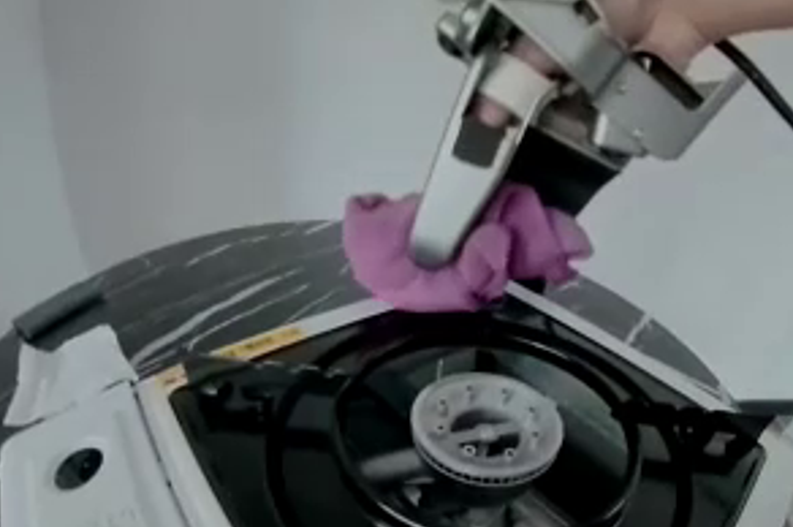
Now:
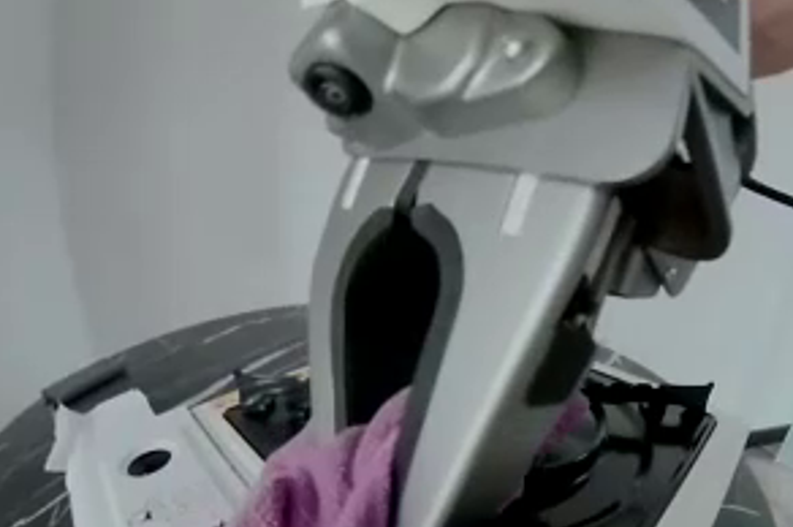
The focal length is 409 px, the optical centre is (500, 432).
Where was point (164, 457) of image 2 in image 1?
[95, 460]
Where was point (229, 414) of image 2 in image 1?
[176, 397]
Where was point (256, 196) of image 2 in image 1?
[261, 100]
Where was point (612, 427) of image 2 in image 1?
[647, 451]
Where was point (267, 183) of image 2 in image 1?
[274, 85]
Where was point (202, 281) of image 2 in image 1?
[198, 191]
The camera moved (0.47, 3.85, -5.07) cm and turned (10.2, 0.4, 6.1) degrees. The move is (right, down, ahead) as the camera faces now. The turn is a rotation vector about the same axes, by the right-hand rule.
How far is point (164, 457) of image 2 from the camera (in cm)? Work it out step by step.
Match in image 1: (95, 460)
Lens distortion: too large to triangulate
Depth by eye ≈ 16.9 cm
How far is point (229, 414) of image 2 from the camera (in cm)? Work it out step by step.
Match in image 1: (176, 397)
Lens distortion: too large to triangulate
Depth by eye ≈ 20.8 cm
